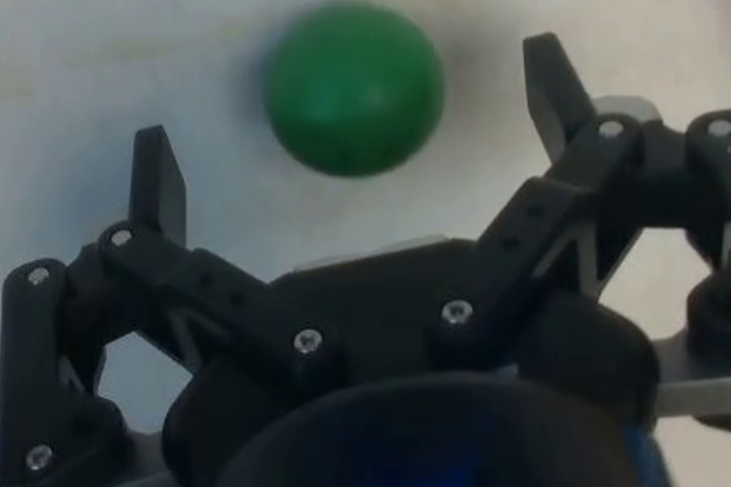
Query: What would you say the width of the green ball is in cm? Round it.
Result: I'd say 4 cm.
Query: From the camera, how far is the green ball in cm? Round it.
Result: Looks like 23 cm.
